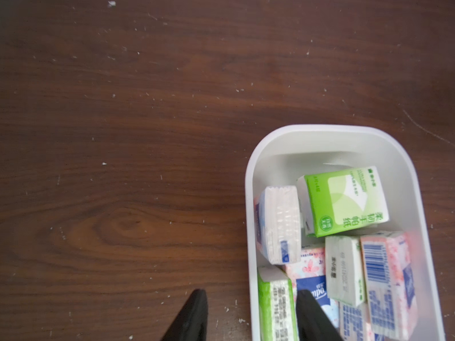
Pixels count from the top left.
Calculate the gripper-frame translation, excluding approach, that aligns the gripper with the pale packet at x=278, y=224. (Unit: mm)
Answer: 16 millimetres right / 2 millimetres up.
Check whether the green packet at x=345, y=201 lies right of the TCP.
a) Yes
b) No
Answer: a) Yes
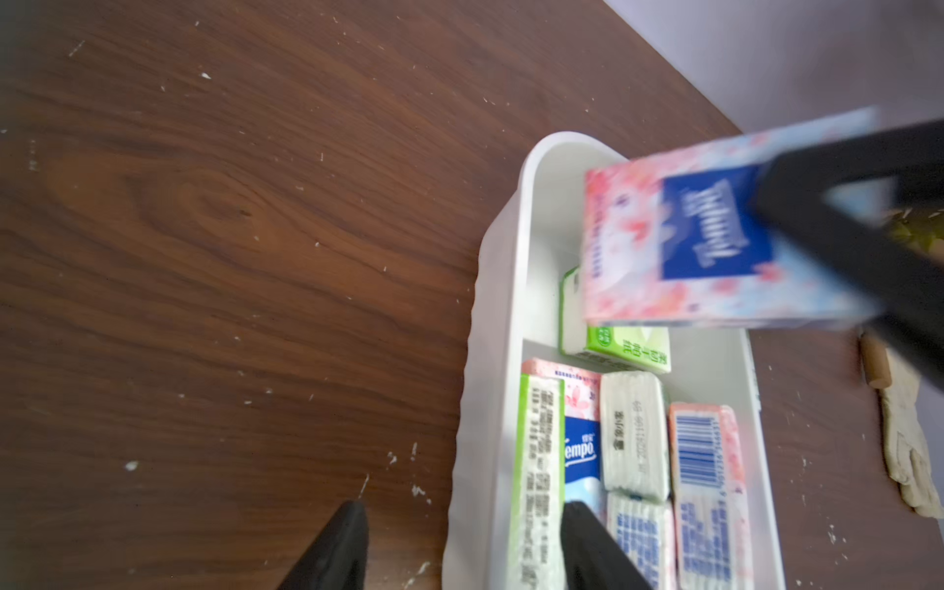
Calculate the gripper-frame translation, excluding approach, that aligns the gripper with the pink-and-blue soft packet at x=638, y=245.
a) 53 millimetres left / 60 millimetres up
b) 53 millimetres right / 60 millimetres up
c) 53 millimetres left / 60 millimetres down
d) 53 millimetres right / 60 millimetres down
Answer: b) 53 millimetres right / 60 millimetres up
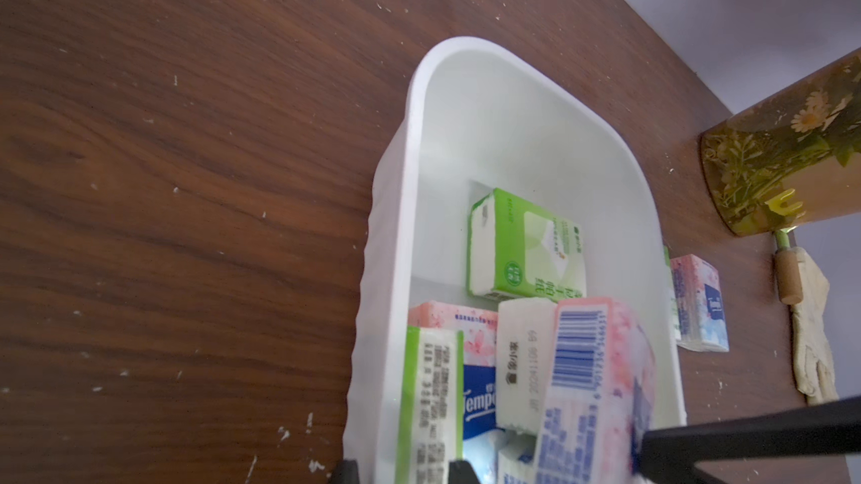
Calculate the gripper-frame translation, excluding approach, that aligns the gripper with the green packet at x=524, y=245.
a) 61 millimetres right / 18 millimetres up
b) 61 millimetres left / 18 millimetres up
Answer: a) 61 millimetres right / 18 millimetres up
